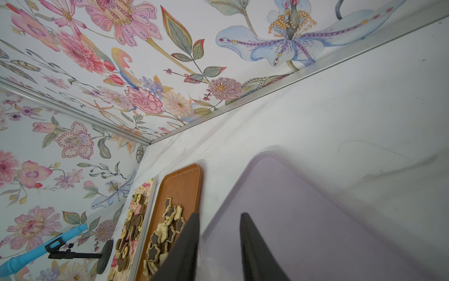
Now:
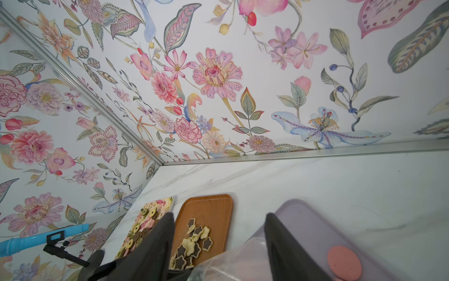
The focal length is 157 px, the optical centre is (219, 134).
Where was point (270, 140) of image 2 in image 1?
[233, 81]
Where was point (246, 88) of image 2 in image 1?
[162, 9]
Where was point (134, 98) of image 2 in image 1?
[70, 82]
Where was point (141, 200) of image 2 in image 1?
[135, 185]
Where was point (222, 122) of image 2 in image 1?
[168, 76]
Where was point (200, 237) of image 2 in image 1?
[174, 218]
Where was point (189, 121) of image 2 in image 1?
[137, 88]
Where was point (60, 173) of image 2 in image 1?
[40, 185]
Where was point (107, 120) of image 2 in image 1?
[68, 116]
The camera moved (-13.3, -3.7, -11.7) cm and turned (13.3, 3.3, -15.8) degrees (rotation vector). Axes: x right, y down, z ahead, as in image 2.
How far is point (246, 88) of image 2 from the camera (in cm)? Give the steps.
Match in image 1: (162, 9)
Lens distortion: small, but non-square pixels can throw off triangulation
Depth by eye ~ 41.3 cm
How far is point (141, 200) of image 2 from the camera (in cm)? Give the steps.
Match in image 1: (135, 185)
Lens distortion: small, but non-square pixels can throw off triangulation
Depth by eye ~ 81.3 cm
